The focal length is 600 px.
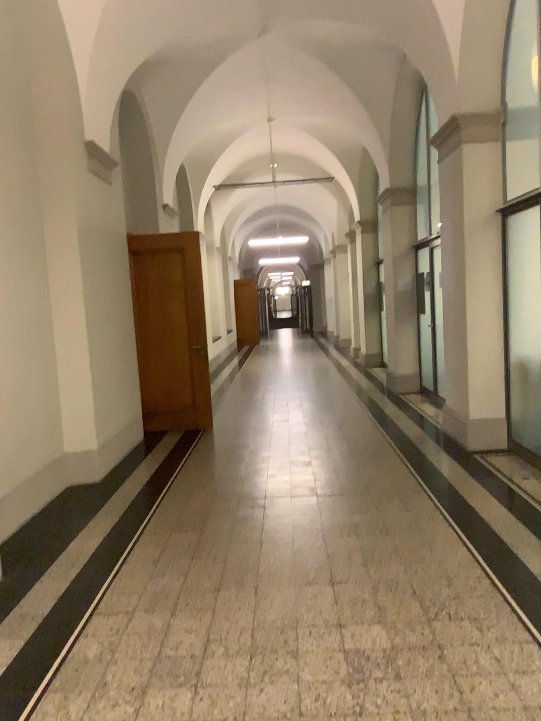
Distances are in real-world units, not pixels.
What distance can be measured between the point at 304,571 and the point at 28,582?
1.54 metres

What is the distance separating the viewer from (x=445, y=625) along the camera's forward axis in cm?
271

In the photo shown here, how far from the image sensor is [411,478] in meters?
4.81

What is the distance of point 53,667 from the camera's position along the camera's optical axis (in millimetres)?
2537

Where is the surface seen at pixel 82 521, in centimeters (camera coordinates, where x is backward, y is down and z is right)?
(-423, 115, -134)

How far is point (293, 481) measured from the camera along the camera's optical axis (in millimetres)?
4855

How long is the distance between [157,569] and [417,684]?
1651 mm

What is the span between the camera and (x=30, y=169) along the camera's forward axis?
479 cm

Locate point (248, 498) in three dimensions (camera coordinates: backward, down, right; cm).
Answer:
(-453, 106, -18)

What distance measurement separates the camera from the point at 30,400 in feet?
15.0

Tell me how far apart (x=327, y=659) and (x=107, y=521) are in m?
2.22

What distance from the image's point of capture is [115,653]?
2.62 metres

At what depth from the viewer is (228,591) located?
10.3 ft

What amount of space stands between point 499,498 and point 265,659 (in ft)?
7.66

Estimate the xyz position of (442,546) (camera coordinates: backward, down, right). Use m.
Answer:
(-3.54, 1.11, 1.01)

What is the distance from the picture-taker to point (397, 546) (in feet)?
11.7
